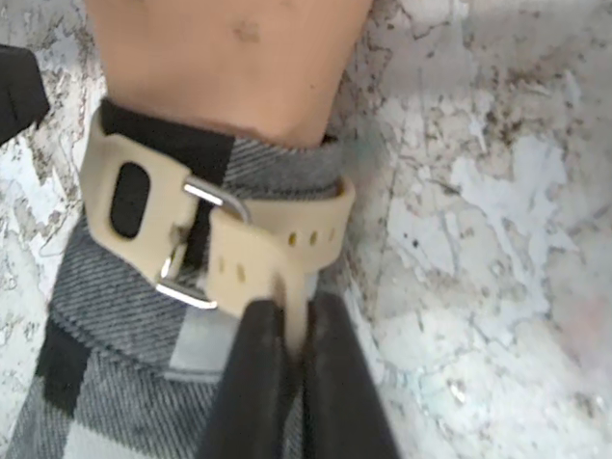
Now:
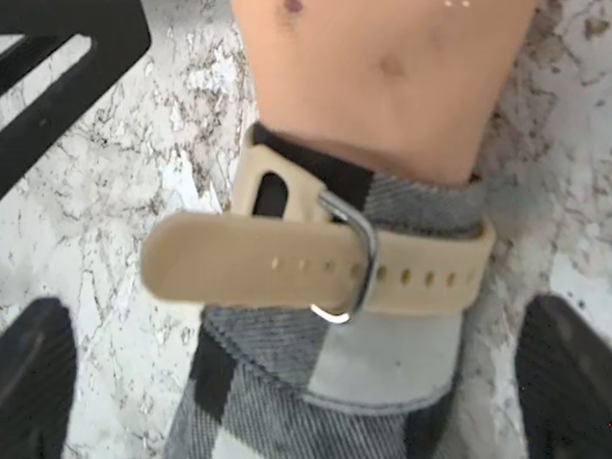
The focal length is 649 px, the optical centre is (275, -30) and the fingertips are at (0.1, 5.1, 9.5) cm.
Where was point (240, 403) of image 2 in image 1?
[95, 392]
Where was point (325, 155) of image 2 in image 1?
[181, 128]
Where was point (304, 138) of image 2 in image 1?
[157, 112]
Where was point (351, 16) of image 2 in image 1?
out of view
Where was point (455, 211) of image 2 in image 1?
[312, 171]
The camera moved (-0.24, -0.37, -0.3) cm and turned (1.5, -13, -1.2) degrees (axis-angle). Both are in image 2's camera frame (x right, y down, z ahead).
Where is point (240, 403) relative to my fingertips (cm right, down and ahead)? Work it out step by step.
Match in image 1: (95, 392)
Lens distortion: small
With the camera's turn undone = (95, 392) rotated by (-1.5, 13, 1.2) degrees = (236, 398)
Parallax in y = 398 - 403 = -5 px, too small to triangulate
Estimated depth ≈ 12.8 cm
Right of the camera ≈ -0.7 cm
Down from the camera ≈ 8.0 cm
From the fingertips = (right, down, depth) - fingertips = (-0.7, 8.0, 12.8) - (0.1, 5.1, 9.5) = (-0.8, 2.9, 3.3) cm
Would the fingertips close on that exact spot? no
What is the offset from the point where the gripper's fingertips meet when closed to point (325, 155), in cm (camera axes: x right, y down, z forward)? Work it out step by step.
Match in image 1: (181, 128)
Lens distortion: small, but non-square pixels can throw off triangulation
Estimated depth ≈ 13.4 cm
Right of the camera ≈ 1.0 cm
Down from the camera ≈ 3.6 cm
From the fingertips = (right, down, depth) - fingertips = (1.0, 3.6, 13.4) - (0.1, 5.1, 9.5) = (0.9, -1.5, 3.9) cm
Would the fingertips close on that exact spot? no
